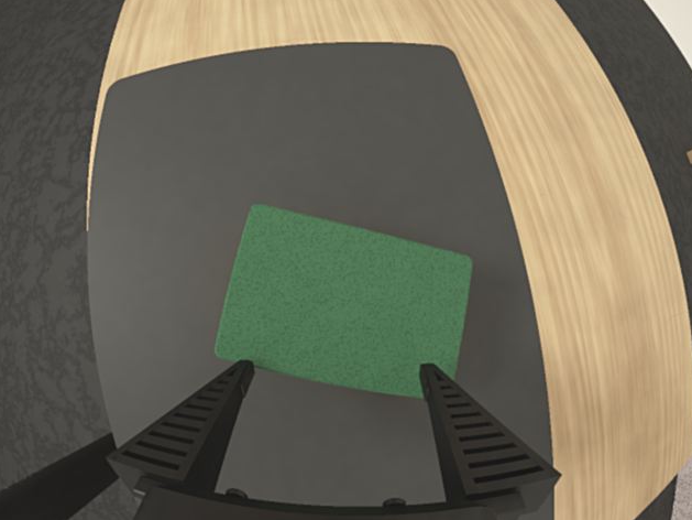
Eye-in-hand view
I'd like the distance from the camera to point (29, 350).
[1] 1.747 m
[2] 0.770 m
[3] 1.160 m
2
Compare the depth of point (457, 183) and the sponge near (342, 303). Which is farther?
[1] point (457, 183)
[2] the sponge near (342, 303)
1
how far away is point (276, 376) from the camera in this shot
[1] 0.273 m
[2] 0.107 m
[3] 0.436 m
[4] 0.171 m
4
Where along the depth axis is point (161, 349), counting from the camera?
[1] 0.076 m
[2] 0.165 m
2
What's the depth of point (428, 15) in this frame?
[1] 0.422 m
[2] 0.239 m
2
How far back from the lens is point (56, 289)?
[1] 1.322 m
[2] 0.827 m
2
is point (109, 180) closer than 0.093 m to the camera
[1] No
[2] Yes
1
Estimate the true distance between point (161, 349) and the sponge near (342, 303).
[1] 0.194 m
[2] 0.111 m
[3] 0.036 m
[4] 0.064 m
2
